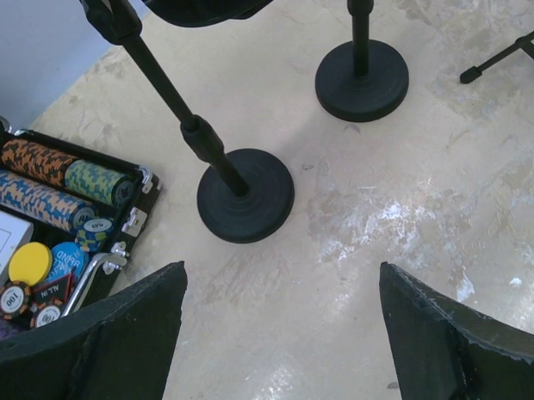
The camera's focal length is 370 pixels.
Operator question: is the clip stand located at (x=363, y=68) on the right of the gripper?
Yes
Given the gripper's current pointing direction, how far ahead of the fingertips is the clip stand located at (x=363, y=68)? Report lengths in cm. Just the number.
31.3
